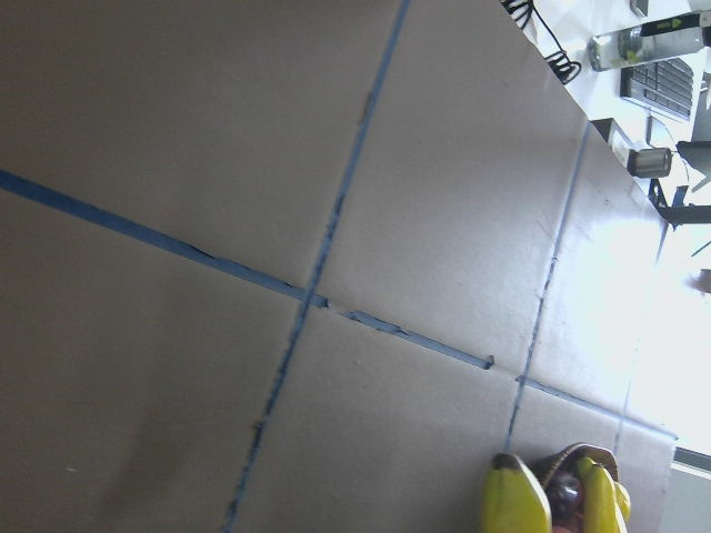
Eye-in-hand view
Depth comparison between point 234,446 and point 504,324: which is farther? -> Point 504,324
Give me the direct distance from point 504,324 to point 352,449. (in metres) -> 0.272 m
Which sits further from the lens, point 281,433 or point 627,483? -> Point 627,483
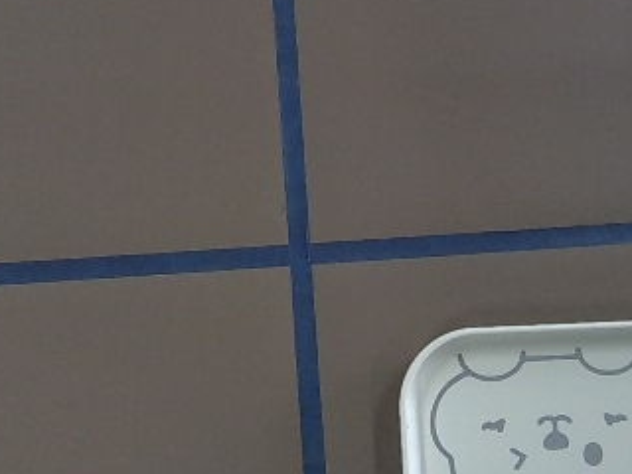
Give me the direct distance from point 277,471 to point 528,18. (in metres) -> 0.240 m
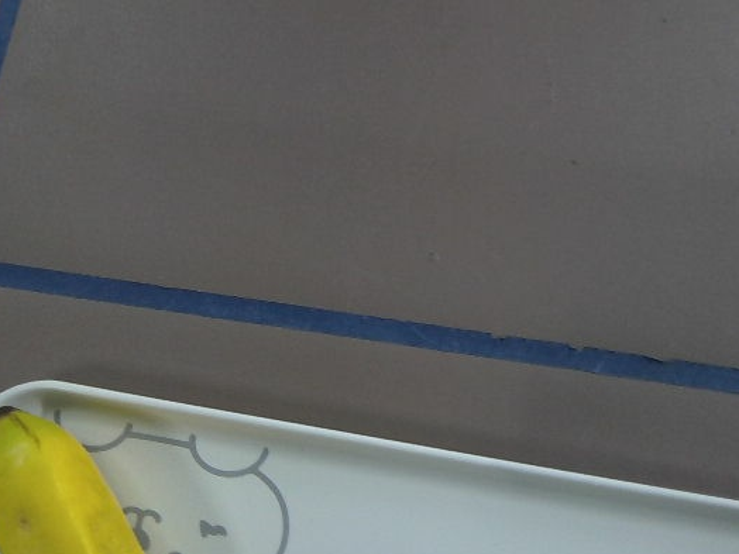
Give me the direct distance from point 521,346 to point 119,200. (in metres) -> 0.178 m
